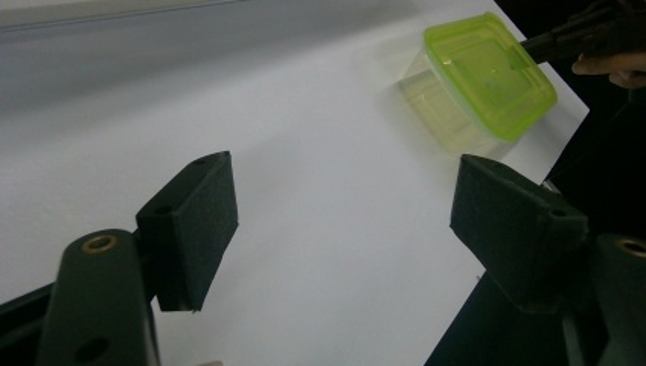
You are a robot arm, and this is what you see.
Give me the depth of point (404,346). Give it in centimeters. Return JSON.
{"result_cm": 19.1}

Give me the range from the camera to the container at (488,80). Give it in centimeters. Return JSON.
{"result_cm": 26.8}

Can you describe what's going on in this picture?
A dark two-fingered gripper is open above a plain white surface. Near the top right, a clear plastic container with a green lid sits close to the edge, and a hand is holding a dark tool against it. The area beyond the surface is very dark.

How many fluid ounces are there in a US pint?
There are 16 US fluid ounces in one US liquid pint.

Can you tell how far point (148,32) is from the camera (centimeters)? Return JSON.
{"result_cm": 20.2}

Tell me how far it is between point (508,61) and the container at (488,80). Give it in centimeters. Return JSON.
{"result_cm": 5.5}

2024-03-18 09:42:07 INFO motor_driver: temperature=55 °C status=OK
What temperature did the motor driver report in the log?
55 °C

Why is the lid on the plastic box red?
It's not red; the lid is yellow-green.

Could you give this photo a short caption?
Open gripper over a white table with a lidded plastic box

